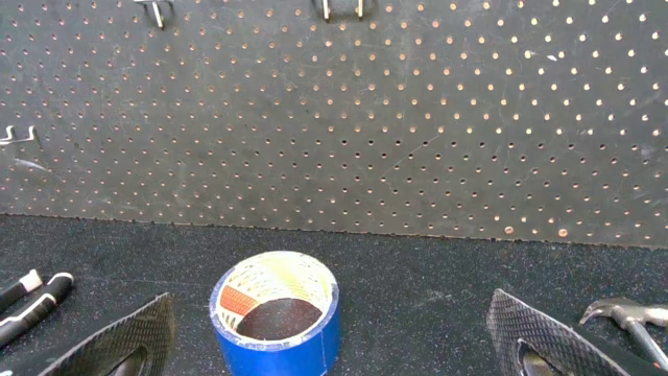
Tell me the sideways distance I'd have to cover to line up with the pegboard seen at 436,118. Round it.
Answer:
Estimate: 0.09 metres right.
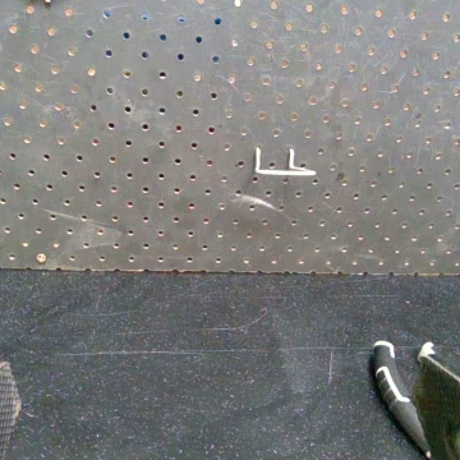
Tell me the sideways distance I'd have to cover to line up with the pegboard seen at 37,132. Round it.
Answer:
Estimate: 0.14 metres left.
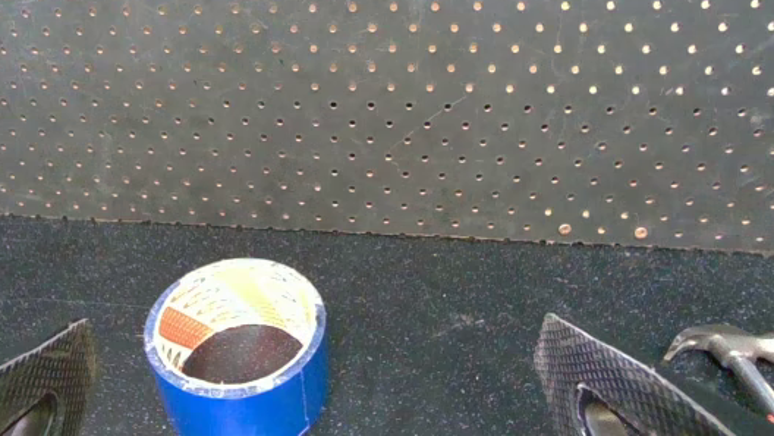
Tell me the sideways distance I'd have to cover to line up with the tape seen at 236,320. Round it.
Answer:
Estimate: 0.05 metres left.
